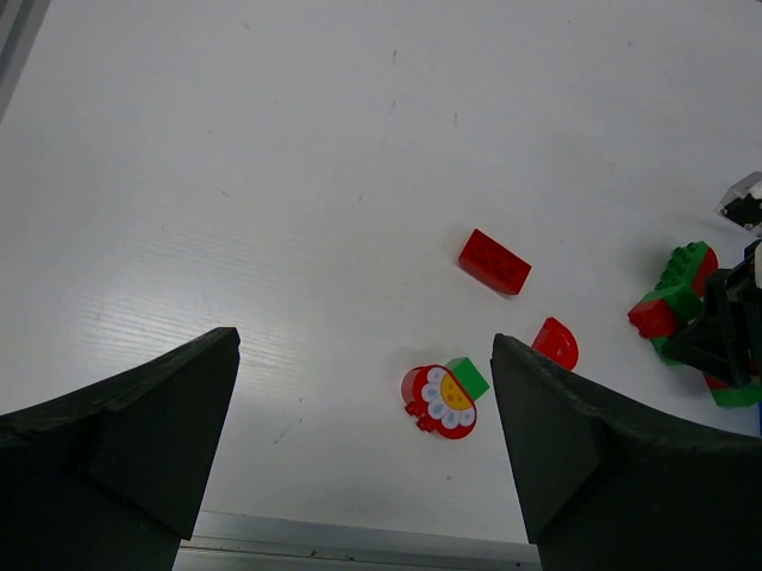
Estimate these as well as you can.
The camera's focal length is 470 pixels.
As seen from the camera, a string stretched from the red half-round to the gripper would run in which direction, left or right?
left

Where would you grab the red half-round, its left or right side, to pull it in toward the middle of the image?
left

